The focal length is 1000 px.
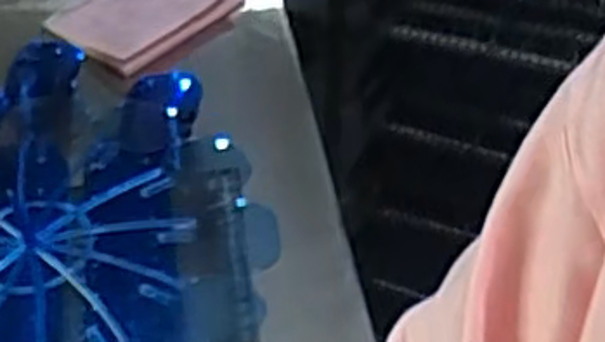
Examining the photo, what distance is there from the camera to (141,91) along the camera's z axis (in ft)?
3.085

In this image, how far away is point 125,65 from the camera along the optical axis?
0.994 meters

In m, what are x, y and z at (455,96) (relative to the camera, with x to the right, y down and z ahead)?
(0.194, -0.097, 1.320)

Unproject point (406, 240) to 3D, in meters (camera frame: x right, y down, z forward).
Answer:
(0.149, 0.100, 1.492)

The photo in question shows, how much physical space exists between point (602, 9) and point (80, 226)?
2.392ft

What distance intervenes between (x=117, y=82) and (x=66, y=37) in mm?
72

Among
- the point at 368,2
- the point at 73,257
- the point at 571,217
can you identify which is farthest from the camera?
the point at 368,2

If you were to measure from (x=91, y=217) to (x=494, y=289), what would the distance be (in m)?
0.381

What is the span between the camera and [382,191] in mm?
1467

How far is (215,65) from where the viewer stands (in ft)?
3.418

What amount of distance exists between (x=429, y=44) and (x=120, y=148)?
0.646m

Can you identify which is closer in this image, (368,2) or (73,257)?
(73,257)

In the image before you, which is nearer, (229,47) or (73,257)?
(73,257)

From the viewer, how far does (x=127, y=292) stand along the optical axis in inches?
24.80

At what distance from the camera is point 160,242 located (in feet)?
2.166

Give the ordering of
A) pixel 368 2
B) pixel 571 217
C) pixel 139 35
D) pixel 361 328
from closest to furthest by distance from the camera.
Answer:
pixel 571 217 → pixel 361 328 → pixel 139 35 → pixel 368 2

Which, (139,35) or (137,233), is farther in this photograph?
(139,35)

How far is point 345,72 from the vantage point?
1.402m

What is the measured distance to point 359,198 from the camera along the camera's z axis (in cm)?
148.6

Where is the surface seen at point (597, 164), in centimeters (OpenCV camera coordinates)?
(8.6, -0.2, 30.8)

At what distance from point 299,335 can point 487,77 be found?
60.5 cm

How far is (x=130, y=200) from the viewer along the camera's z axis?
0.690 metres

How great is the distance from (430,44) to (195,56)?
0.373 metres
